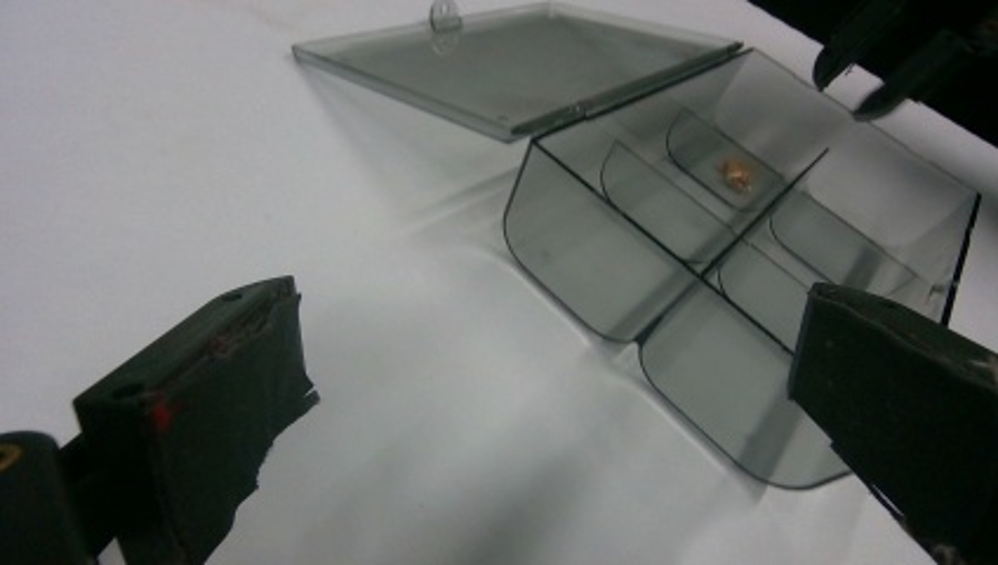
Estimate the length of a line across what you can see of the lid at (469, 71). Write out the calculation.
Real size ≈ 15.6 cm
Opposite edges: (313, 68), (685, 76)
Apparent size = √((685 - 313)² + (76 - 68)²) = 372 px
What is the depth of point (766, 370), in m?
0.13
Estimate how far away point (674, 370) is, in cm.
15.2
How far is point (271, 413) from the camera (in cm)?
7.8
